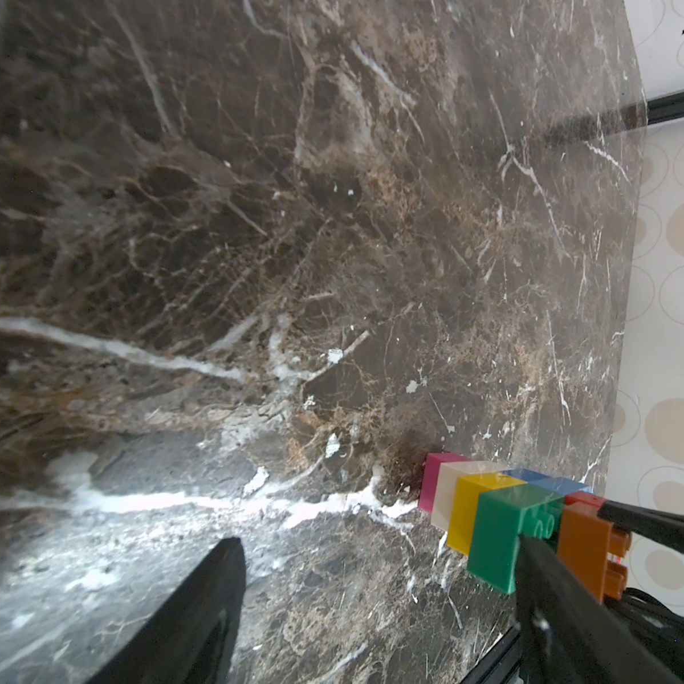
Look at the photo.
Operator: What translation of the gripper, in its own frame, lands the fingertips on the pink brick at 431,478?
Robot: Right: 31 mm, then down: 79 mm, then forward: 103 mm
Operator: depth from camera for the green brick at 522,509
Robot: Approximately 160 mm
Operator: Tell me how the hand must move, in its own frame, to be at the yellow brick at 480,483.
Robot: Right: 49 mm, then down: 51 mm, then forward: 72 mm
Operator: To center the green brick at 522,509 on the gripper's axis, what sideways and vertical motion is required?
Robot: Right: 60 mm, then down: 42 mm
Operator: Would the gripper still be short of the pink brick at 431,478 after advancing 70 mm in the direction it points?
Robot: Yes
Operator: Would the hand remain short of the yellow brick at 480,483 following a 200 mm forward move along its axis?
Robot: No
